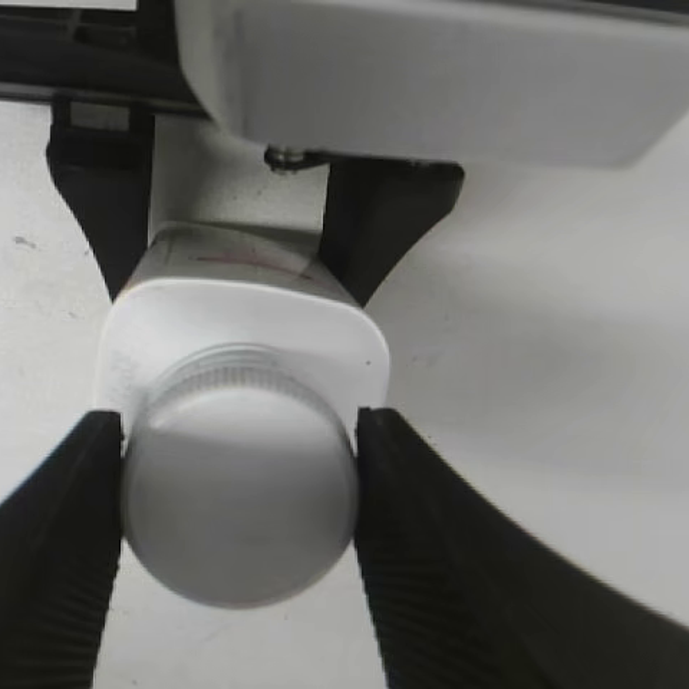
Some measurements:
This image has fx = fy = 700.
fingertip-to-round white ribbed cap at x=238, y=485 distance: 0.011 m.
